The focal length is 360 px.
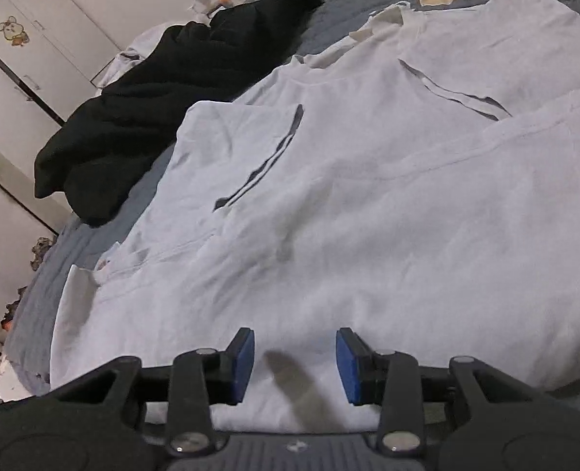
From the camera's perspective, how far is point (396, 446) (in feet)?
0.18

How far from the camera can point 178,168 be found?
0.41m

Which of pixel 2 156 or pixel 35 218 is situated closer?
pixel 2 156

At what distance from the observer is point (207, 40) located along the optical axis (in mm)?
429

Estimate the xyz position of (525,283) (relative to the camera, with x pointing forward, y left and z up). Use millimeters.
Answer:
(126, -98, -19)

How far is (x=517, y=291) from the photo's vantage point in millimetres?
126

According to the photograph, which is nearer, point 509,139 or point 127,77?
point 509,139

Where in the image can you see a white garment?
(397,198)

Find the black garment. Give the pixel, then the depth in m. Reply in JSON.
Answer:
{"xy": [173, 95], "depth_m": 0.465}

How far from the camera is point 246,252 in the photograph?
0.592 feet

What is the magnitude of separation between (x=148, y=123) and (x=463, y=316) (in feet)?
1.62

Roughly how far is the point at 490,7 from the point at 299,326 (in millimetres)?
341

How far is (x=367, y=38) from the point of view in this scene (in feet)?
1.22

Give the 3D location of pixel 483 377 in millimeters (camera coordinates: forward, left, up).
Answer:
(75, -48, -35)

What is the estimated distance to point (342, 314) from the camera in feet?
0.50

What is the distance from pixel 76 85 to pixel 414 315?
2409mm

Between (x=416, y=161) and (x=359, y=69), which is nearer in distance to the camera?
(x=416, y=161)

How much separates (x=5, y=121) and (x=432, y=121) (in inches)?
85.61

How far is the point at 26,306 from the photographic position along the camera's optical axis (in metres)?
0.58
